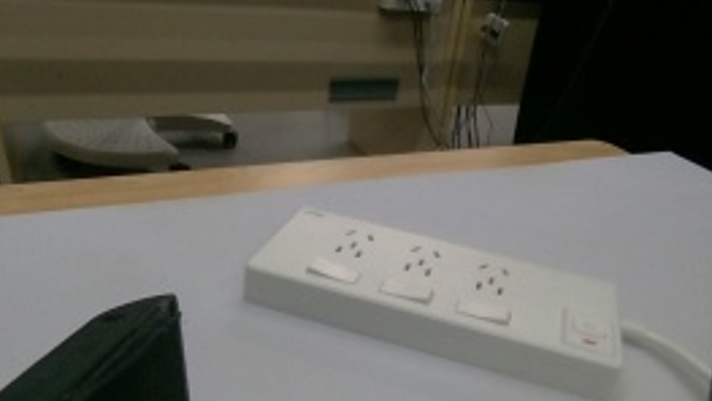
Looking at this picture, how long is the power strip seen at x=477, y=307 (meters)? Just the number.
0.211
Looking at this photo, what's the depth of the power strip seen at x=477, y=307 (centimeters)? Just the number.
32.8
